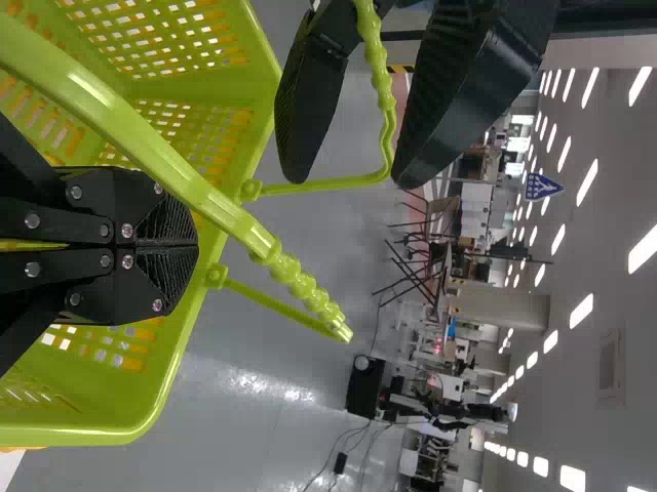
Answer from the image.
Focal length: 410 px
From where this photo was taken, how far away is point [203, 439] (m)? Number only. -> 1.94
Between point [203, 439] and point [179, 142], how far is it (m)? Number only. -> 1.92
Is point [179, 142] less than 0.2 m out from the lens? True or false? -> False.
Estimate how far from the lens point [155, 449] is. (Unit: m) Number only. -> 1.64
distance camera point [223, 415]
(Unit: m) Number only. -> 2.07
